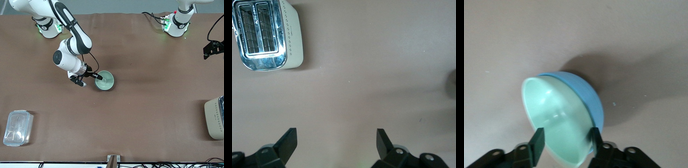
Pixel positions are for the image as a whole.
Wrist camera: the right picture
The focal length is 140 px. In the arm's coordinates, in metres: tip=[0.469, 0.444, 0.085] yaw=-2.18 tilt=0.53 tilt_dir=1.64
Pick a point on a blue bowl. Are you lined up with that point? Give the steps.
Blue bowl: pixel (594, 102)
Spot straight below the gripper: (590, 99)
Gap right in the image: about 0.022 m
Gap up in the image: about 0.031 m (as if seen from straight overhead; perspective puts the point's pixel below the landing spot)
Image right, in the arm's axes = (cos(yaw), sin(yaw)) = (cos(-2.18), sin(-2.18)) = (-0.572, -0.820)
Image up, in the arm's axes = (-sin(yaw), cos(yaw)) = (0.820, -0.572)
Move = gap right * image right + gap up * image up = 0.022 * (-0.572, -0.820) + 0.031 * (0.820, -0.572) = (0.013, -0.036) m
New position = tip + move = (0.469, 0.444) + (0.013, -0.036) = (0.482, 0.408) m
Length of the move = sqrt(0.013^2 + (-0.036)^2) = 0.038 m
Lined up (within 0.02 m)? 0.038 >= 0.02, so no
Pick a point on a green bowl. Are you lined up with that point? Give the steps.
Green bowl: pixel (558, 119)
Spot straight below the gripper: (590, 99)
Gap right in the image: about -0.036 m
Gap up in the image: about -0.017 m
Image right, in the arm's axes = (cos(yaw), sin(yaw)) = (cos(-2.18), sin(-2.18)) = (-0.572, -0.820)
Image up, in the arm's axes = (-sin(yaw), cos(yaw)) = (0.820, -0.572)
Move = gap right * image right + gap up * image up = -0.036 * (-0.572, -0.820) + (-0.017) * (0.820, -0.572) = (0.007, 0.039) m
New position = tip + move = (0.469, 0.444) + (0.007, 0.039) = (0.476, 0.483) m
Length of the move = sqrt(0.007^2 + 0.039^2) = 0.040 m
Lined up (within 0.02 m)? 0.040 >= 0.02, so no
